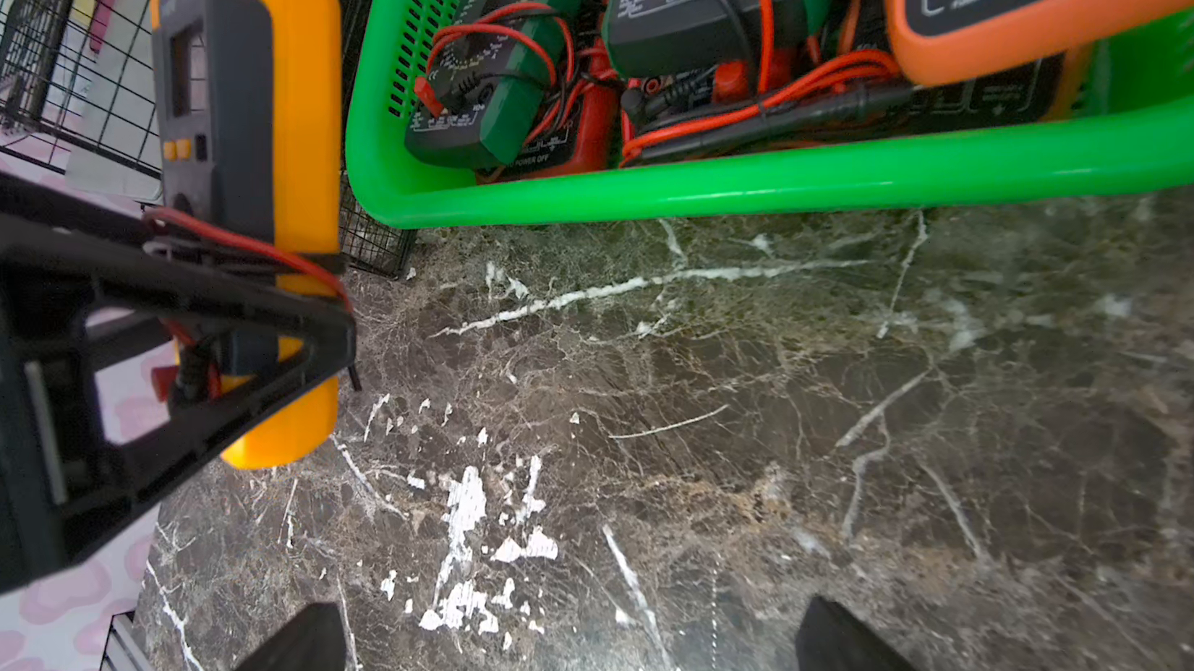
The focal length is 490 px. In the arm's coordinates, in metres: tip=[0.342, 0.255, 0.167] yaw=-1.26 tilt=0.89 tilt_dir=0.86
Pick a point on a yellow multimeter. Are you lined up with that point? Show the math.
Yellow multimeter: at (257, 69)
Spot straight below the gripper: (755, 557)
Gap right in the picture: about -0.070 m
Gap up in the picture: about 0.124 m
Picture right, in the arm's axes = (cos(yaw), sin(yaw)) = (cos(-1.26), sin(-1.26)) = (0.306, -0.952)
Picture up, in the arm's axes = (-sin(yaw), cos(yaw)) = (0.952, 0.306)
Move = gap right * picture right + gap up * picture up = -0.070 * (0.306, -0.952) + 0.124 * (0.952, 0.306) = (0.097, 0.105) m
New position = tip + move = (0.342, 0.255) + (0.097, 0.105) = (0.439, 0.360) m
Distance to move = sqrt(0.097^2 + 0.105^2) = 0.143 m
Lined up (within 0.02 m)? 0.143 >= 0.02, so no
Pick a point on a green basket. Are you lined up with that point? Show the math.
Green basket: at (781, 181)
Spot straight below the gripper: (755, 557)
Gap right in the picture: about 0.040 m
Gap up in the picture: about 0.108 m
Picture right, in the arm's axes = (cos(yaw), sin(yaw)) = (cos(-1.26), sin(-1.26)) = (0.306, -0.952)
Picture up, in the arm's axes = (-sin(yaw), cos(yaw)) = (0.952, 0.306)
Move = gap right * picture right + gap up * picture up = 0.040 * (0.306, -0.952) + 0.108 * (0.952, 0.306) = (0.115, -0.005) m
New position = tip + move = (0.342, 0.255) + (0.115, -0.005) = (0.457, 0.250) m
Distance to move = sqrt(0.115^2 + (-0.005)^2) = 0.115 m
Lined up (within 0.02 m)? 0.115 >= 0.02, so no
